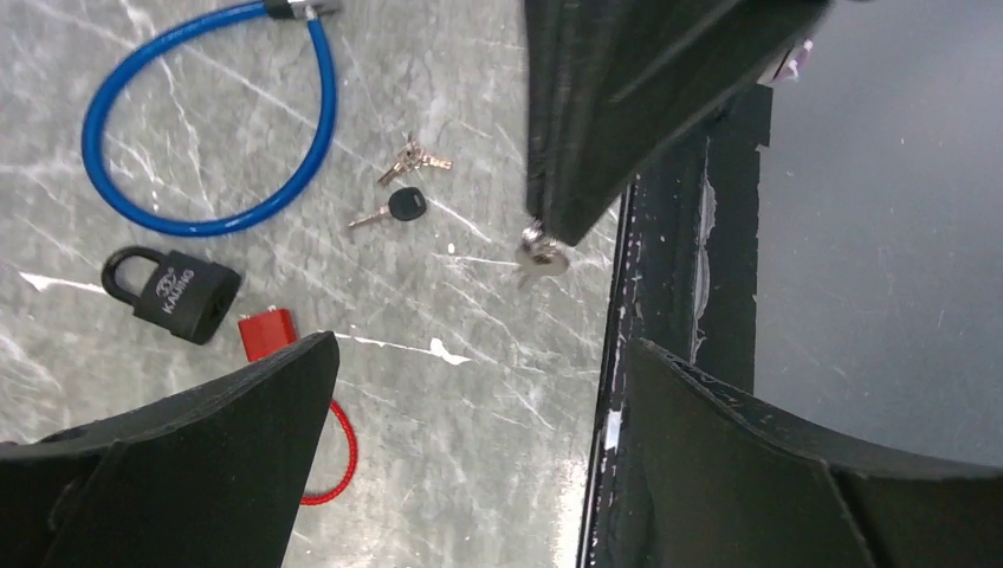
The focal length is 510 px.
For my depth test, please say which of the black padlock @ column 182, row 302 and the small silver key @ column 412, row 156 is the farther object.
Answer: The farther one is the small silver key.
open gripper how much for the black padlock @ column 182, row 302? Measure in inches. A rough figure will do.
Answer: About 2 in, judging by the image.
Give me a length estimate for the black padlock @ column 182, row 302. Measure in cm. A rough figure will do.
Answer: Probably 9 cm.
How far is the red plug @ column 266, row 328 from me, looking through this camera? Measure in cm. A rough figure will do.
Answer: I'd say 36 cm.
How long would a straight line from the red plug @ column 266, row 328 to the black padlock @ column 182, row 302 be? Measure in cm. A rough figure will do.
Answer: I'd say 6 cm.
